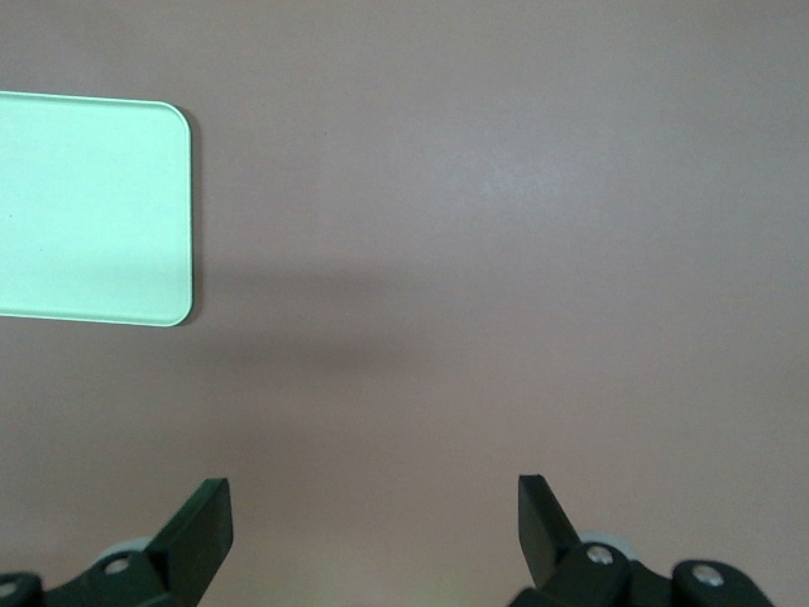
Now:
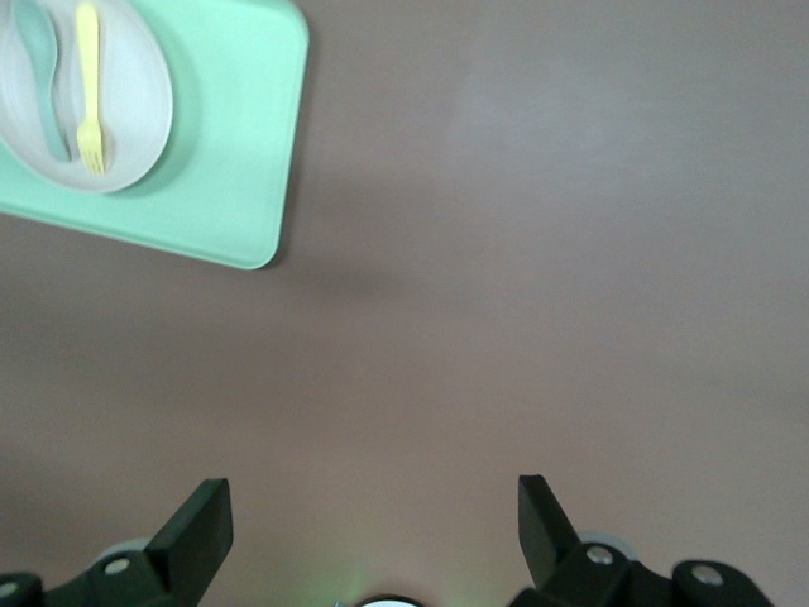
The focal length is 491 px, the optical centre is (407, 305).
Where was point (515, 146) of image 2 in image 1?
[374, 185]
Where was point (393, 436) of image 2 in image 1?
[325, 460]
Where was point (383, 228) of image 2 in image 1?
[280, 272]
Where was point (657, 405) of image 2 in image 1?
[551, 387]
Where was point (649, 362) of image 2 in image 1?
[532, 349]
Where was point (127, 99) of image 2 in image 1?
[48, 200]
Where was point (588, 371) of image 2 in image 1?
[482, 367]
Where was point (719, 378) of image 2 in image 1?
[597, 353]
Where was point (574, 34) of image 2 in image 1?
[401, 92]
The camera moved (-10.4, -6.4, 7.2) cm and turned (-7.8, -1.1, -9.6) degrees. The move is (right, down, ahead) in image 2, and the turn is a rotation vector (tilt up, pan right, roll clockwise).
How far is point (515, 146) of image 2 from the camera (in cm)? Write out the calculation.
Match in image 1: (374, 185)
Lens distortion: small
With the camera's turn undone = (374, 185) rotated by (7.8, 1.1, 9.6) degrees = (409, 108)
Parallax in x = 409 - 515 = -106 px
Pixels from centre = 409 - 407 = 2 px
Depth = (focal length * move right - pixels from centre * move ahead) / parallax = (491 * (-10.4) - 2 * 7.2) / (-106) = (-5106.4 - 14.4) / (-106) = -5120.8 / (-106) = 48.3 cm
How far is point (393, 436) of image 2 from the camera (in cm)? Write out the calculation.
Match in image 1: (325, 460)
Lens distortion: small
With the camera's turn undone = (325, 460) rotated by (7.8, 1.1, 9.6) degrees = (319, 375)
Parallax in x = 319 - 393 = -74 px
Pixels from centre = 319 - 407 = -88 px
Depth = (focal length * move right - pixels from centre * move ahead) / parallax = (491 * (-10.4) - (-88) * 7.2) / (-74) = (-5106.4 - (-633.6)) / (-74) = -4472.8 / (-74) = 60.4 cm
